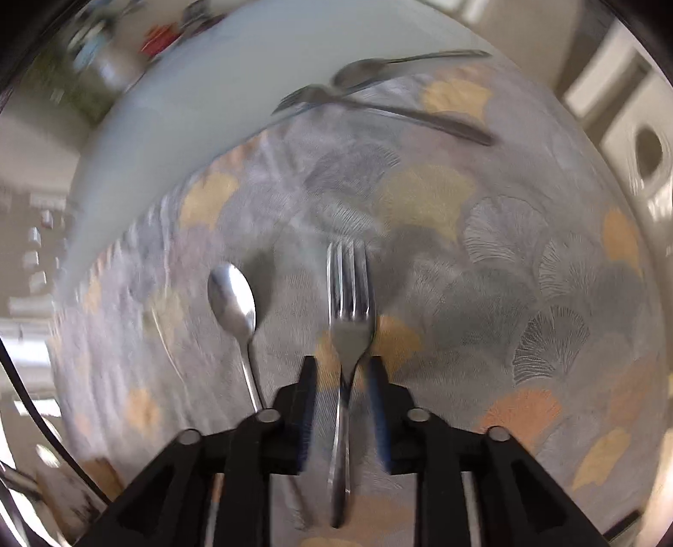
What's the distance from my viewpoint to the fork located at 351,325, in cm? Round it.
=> Approximately 13 centimeters
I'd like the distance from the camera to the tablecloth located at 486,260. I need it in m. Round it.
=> Approximately 0.12 meters
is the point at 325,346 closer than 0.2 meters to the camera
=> Yes
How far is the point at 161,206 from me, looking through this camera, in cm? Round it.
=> Approximately 20 centimeters
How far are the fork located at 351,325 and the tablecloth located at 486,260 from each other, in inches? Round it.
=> Approximately 3 inches
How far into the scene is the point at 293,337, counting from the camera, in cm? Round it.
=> Approximately 14 centimeters
